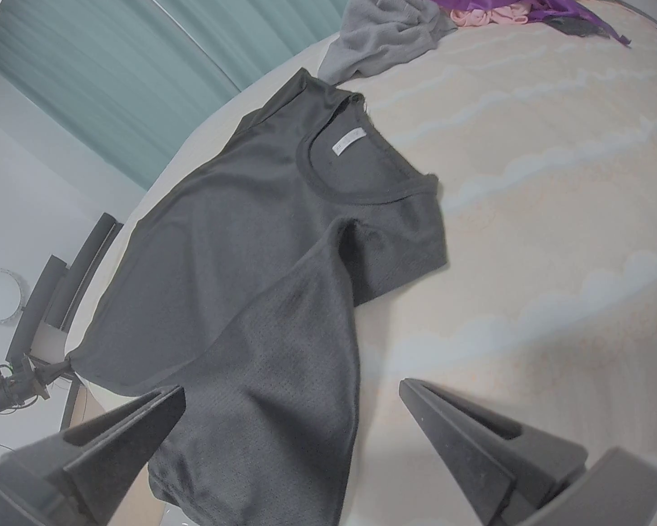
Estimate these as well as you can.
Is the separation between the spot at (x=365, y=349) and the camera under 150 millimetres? Yes.
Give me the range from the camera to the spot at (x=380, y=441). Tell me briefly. About 80 millimetres from the camera.
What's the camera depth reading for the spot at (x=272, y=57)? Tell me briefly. Looks like 1127 millimetres.
